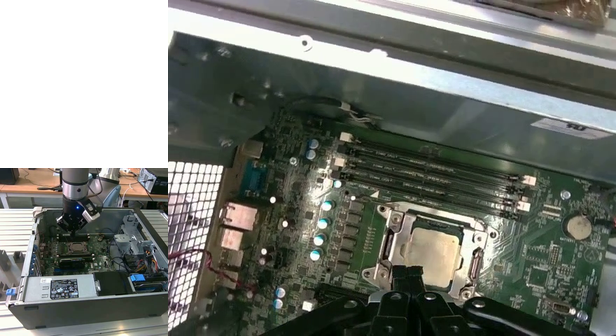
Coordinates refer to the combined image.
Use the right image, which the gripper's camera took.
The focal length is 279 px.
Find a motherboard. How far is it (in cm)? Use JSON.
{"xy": [549, 262], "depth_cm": 22.9}
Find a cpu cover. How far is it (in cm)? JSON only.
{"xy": [409, 222], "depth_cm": 22.3}
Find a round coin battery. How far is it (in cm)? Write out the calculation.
Pixel: (575, 225)
Opposite edges: (563, 227), (591, 227)
Apparent size = 591 − 563 = 28 px
True size ≈ 2.2 cm
Distance from the camera = focal length × true size ÷ apparent size = 279 × 2.2 ÷ 28 = 21.9 cm
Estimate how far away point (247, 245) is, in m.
0.22
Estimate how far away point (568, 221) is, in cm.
22.4
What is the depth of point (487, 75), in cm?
8.4
